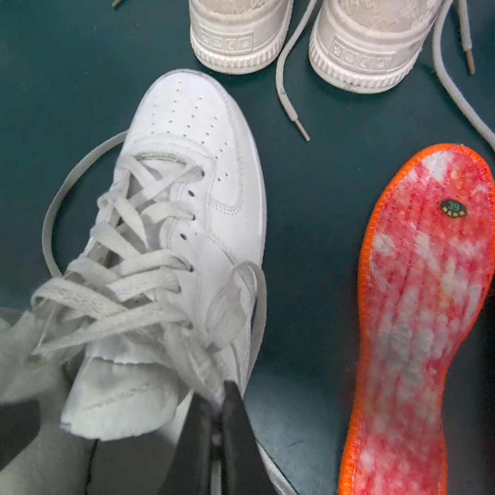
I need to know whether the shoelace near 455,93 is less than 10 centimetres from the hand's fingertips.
No

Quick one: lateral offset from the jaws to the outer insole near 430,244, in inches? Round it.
5 inches right

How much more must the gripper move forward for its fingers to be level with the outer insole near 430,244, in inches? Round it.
4 inches

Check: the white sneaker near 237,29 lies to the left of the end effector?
No

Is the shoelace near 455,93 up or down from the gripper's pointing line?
Up

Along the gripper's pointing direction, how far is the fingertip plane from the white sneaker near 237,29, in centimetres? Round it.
18 centimetres

